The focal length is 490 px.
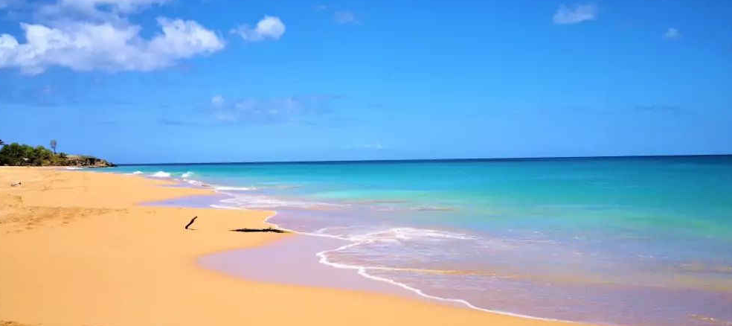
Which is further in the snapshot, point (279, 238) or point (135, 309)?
point (279, 238)

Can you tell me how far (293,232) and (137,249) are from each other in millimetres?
4259

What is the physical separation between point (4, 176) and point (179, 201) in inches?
1085

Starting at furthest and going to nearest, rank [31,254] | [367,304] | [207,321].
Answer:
1. [31,254]
2. [367,304]
3. [207,321]

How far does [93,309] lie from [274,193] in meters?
24.7

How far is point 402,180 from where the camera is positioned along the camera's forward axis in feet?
166

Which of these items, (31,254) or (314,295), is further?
(31,254)

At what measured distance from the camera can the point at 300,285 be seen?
767cm

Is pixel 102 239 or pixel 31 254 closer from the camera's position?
pixel 31 254

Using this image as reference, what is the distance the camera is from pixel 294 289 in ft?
24.1

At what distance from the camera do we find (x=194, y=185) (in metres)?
38.4

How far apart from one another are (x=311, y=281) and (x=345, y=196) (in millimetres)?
19910

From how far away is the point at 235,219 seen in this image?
16.1 m

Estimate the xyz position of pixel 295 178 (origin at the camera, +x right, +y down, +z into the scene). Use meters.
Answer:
(-8.57, 1.89, 59.01)

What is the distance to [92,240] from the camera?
11023mm

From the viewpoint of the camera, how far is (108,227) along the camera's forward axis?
13255 millimetres

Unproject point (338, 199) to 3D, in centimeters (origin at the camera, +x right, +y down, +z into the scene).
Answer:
(-147, 197, 2622)

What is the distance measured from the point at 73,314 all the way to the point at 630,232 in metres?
13.6

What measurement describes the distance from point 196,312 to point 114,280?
7.43 ft

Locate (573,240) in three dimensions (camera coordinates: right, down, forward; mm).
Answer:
(5326, 1987, 12472)

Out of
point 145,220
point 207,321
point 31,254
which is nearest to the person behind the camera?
point 207,321

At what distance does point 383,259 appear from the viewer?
9.99 metres

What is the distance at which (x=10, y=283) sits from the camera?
677 centimetres
